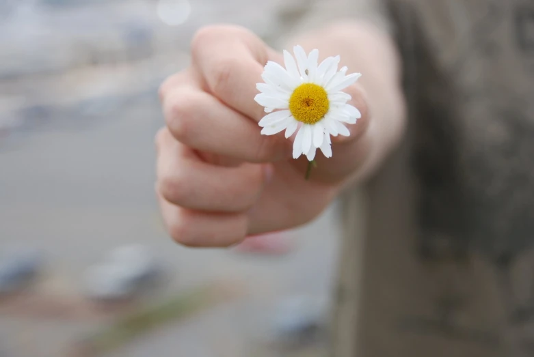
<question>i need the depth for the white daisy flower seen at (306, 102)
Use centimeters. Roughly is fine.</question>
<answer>Roughly 33 centimeters</answer>
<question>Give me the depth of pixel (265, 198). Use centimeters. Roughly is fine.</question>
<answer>Roughly 39 centimeters</answer>
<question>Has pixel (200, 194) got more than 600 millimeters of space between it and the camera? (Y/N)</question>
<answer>N</answer>
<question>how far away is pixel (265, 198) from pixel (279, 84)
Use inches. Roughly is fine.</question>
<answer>Roughly 3 inches</answer>
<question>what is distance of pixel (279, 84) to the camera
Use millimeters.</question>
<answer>Roughly 331 millimeters</answer>
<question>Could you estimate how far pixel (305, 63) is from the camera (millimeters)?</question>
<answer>Roughly 332 millimeters</answer>
